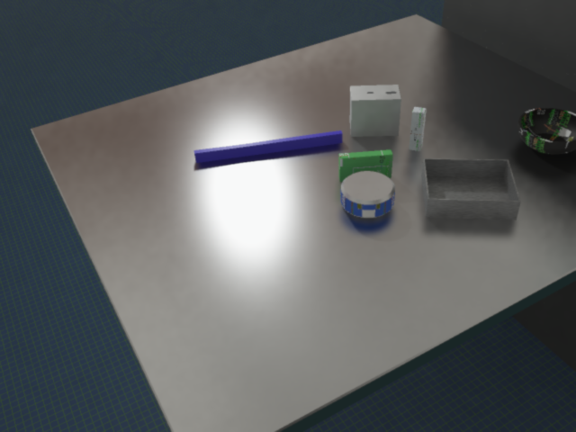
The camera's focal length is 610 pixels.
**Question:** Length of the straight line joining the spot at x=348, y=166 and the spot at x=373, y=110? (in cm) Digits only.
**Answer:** 14.9

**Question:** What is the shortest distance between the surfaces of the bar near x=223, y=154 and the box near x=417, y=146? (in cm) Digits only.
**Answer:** 12.0

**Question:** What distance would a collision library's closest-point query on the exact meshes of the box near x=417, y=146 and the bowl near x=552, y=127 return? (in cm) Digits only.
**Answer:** 16.3

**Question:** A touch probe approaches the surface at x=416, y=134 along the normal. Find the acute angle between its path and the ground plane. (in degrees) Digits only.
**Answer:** 0

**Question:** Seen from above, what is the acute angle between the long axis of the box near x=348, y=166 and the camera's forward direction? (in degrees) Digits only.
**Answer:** 89

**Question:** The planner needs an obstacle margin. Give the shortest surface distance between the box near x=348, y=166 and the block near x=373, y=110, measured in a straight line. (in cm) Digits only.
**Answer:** 11.6

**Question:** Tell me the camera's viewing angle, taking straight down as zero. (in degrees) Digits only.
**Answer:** 50

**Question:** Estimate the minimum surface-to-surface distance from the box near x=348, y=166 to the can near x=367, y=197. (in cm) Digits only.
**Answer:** 1.8

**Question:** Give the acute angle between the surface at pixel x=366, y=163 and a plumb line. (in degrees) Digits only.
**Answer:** 0

